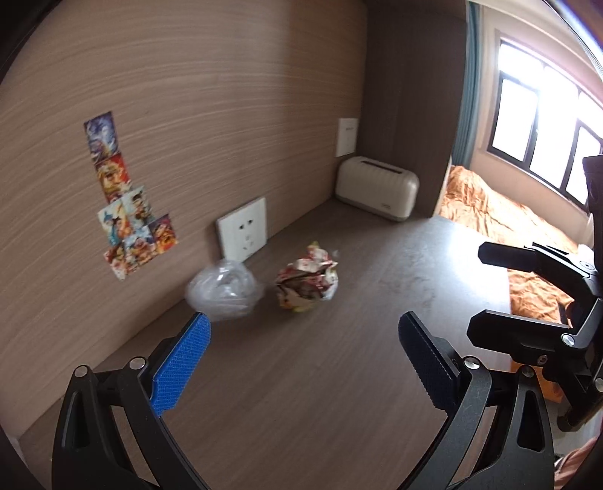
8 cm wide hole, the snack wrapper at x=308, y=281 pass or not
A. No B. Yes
B
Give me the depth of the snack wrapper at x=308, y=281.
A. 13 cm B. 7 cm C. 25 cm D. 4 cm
C
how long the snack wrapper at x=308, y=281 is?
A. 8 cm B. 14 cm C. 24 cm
A
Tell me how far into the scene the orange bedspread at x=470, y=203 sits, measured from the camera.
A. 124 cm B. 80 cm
A
